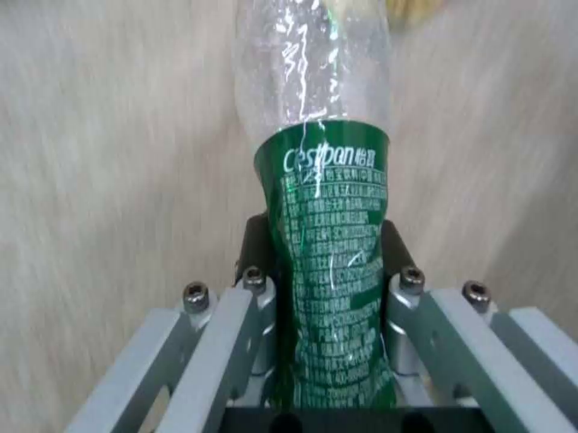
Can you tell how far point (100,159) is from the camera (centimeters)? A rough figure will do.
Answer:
23
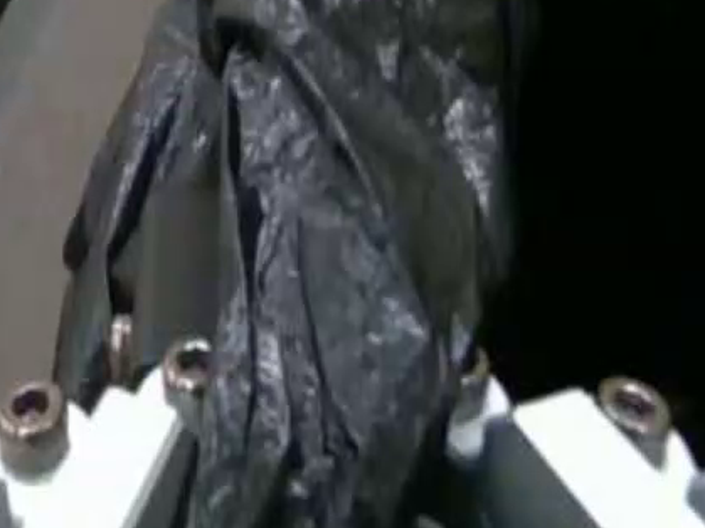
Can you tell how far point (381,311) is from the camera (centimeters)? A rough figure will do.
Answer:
10
